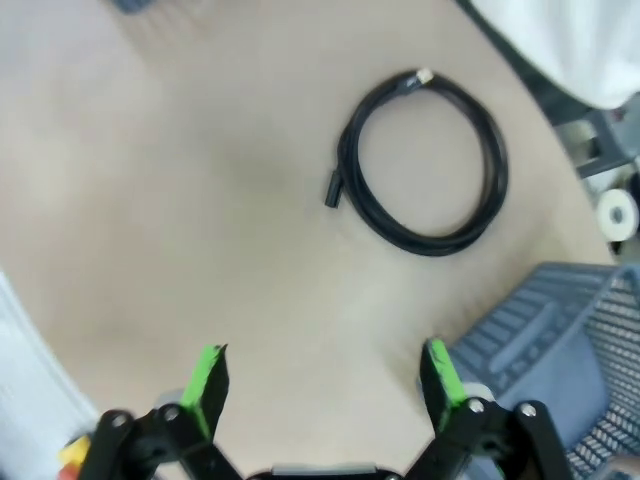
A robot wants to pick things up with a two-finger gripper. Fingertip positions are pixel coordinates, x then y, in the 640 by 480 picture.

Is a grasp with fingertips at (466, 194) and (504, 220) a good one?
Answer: Yes

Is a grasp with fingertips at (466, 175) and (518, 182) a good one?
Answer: Yes

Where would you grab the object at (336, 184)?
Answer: [[382, 73], [402, 110]]

